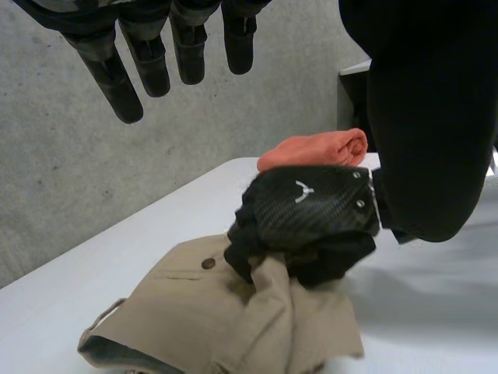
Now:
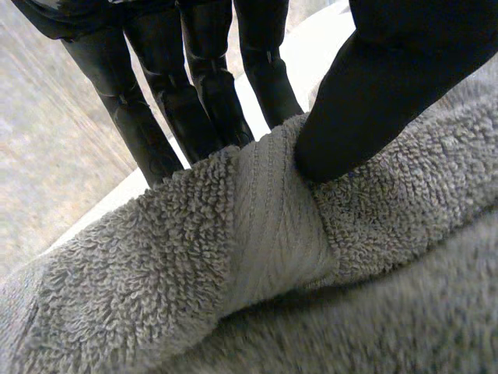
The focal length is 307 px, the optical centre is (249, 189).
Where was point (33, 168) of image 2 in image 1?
out of view
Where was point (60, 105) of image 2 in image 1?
out of view
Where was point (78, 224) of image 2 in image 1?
out of view
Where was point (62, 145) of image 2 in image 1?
out of view
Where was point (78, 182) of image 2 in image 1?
out of view
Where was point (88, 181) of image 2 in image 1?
out of view
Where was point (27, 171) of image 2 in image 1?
out of view
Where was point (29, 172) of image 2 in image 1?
out of view
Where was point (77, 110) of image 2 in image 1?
out of view
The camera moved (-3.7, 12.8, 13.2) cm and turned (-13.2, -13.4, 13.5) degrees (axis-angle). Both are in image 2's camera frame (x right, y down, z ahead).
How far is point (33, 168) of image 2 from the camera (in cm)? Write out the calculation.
Same point in image 1: out of view, so can't triangulate
Depth ≈ 46.4 cm
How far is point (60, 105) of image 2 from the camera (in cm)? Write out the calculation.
Same point in image 1: out of view, so can't triangulate
Depth ≈ 48.3 cm
